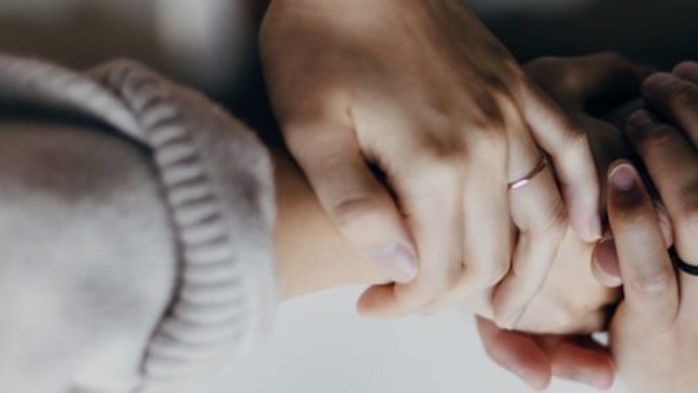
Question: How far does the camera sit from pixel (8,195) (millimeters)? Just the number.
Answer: 471

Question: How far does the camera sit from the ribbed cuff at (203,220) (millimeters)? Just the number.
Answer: 499

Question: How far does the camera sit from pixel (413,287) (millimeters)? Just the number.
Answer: 589

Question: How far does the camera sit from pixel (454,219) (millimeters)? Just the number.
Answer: 576

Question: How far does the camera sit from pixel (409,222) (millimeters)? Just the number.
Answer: 575

